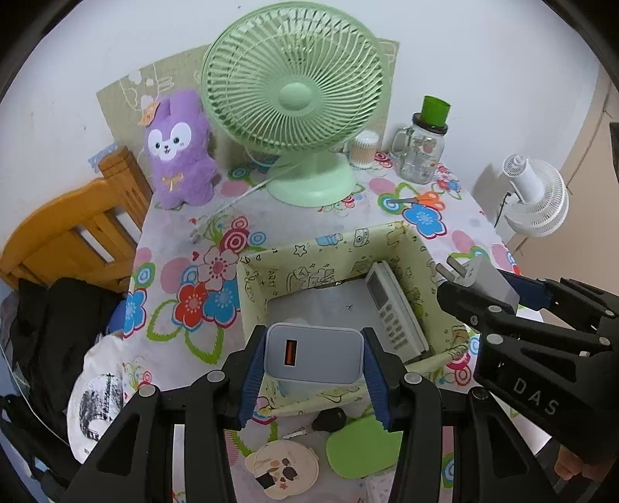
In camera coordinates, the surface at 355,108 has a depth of 226 mm.
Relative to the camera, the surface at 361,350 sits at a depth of 104 mm.
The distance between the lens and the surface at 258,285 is 261 mm.
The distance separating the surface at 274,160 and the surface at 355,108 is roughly 301 mm.
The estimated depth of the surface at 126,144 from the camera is 337 mm.
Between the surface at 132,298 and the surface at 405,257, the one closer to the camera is the surface at 405,257.
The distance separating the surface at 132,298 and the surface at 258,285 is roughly 248 mm.
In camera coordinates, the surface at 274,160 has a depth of 488 mm.
